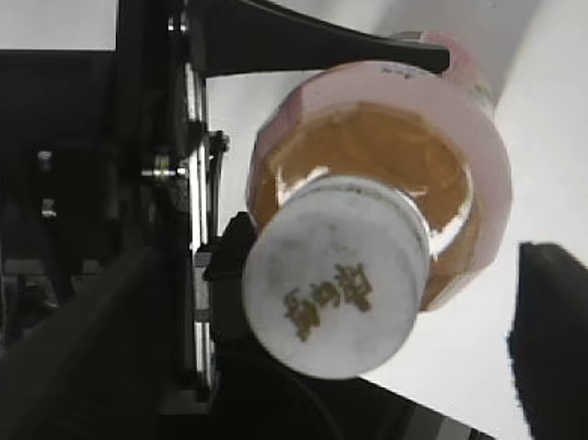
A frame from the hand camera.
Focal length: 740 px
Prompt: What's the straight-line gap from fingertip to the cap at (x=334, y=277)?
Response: From the fingertips, the distance to the cap at (x=334, y=277) comes to 11 millimeters.

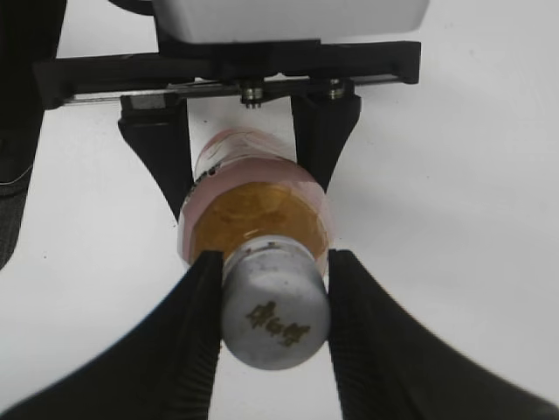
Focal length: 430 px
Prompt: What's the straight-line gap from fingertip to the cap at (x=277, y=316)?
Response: From the fingertips, the distance to the cap at (x=277, y=316) comes to 18 millimeters.

